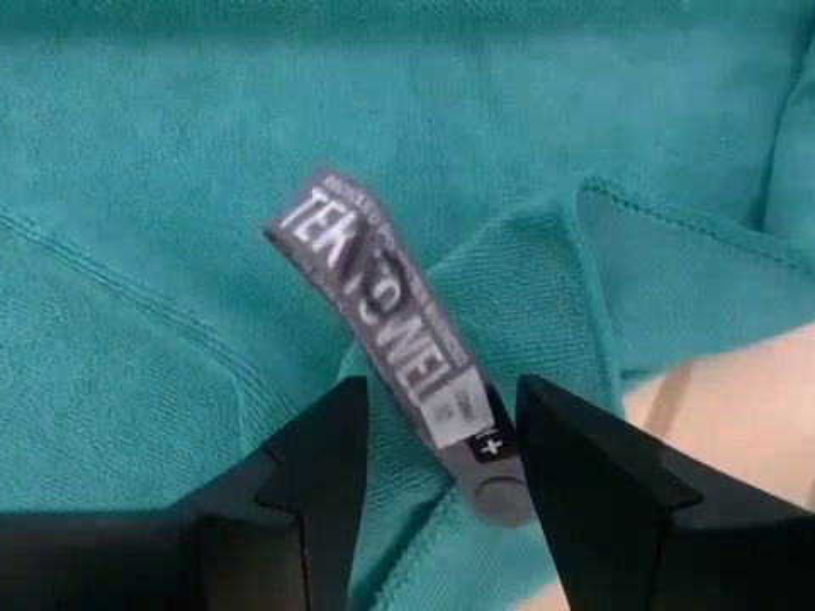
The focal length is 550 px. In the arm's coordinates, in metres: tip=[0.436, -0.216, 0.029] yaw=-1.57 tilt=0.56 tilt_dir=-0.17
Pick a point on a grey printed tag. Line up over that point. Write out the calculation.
Grey printed tag: pixel (377, 316)
Going straight down, the gripper lands at: (449, 406)
Error right in the image ≈ -0.015 m
Error up in the image ≈ 0.017 m
Image right, in the arm's axes = (cos(yaw), sin(yaw)) = (cos(-1.57), sin(-1.57)) = (0.001, -1.000)
Image up, in the arm's axes = (-sin(yaw), cos(yaw)) = (1.000, 0.001)
Move = error right × image right + error up × image up = -0.015 × (0.001, -1.000) + 0.017 × (1.000, 0.001) = (0.017, 0.015) m
Target = tip + move = (0.436, -0.216) + (0.017, 0.015) = (0.453, -0.201) m
Distance to move = √(0.017² + 0.015²) = 0.023 m
Already lined up (within 0.02 m)? 0.023 ≥ 0.02, so no
